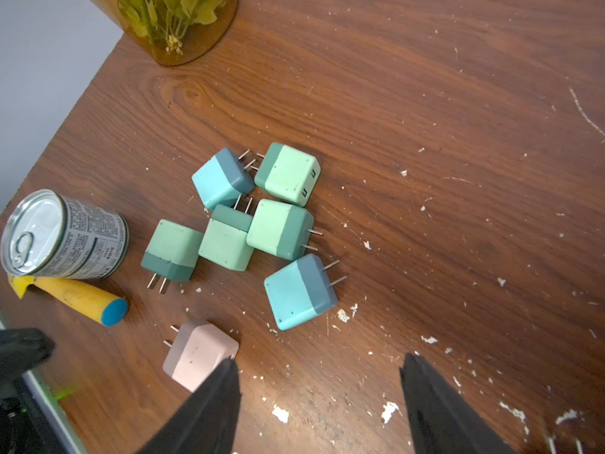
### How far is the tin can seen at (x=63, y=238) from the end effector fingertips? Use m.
0.267

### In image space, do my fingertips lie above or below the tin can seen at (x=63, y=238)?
below

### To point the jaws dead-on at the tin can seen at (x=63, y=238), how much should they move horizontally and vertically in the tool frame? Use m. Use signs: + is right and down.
(-0.228, 0.022)

